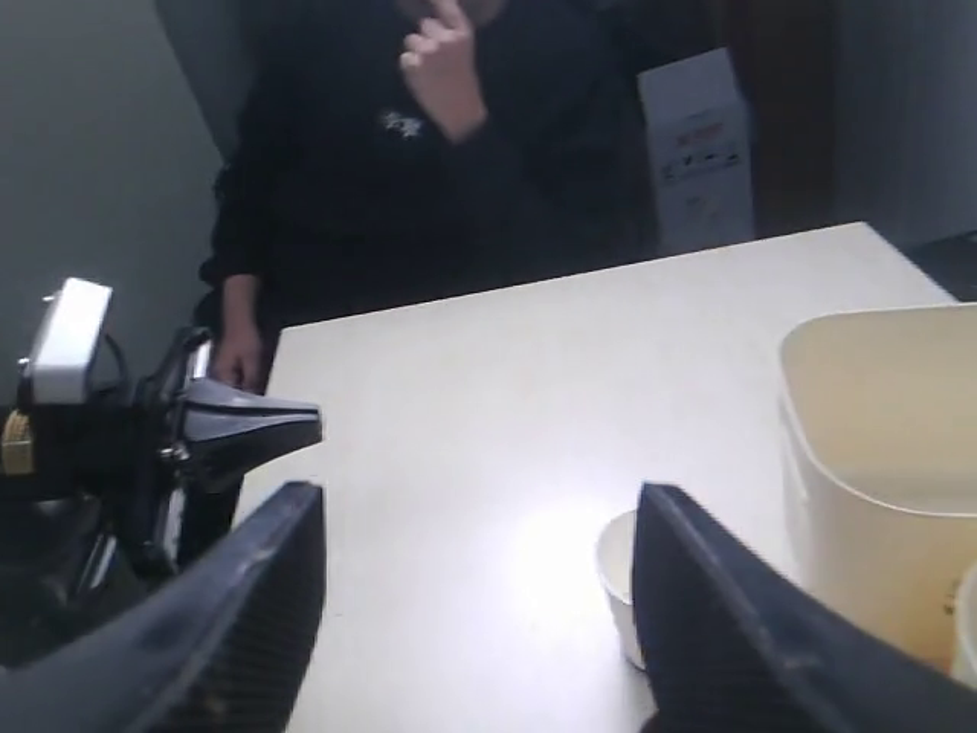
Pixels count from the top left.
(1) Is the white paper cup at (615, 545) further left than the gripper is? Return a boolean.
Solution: False
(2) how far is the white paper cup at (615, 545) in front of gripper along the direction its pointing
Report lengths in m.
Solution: 0.31 metres.
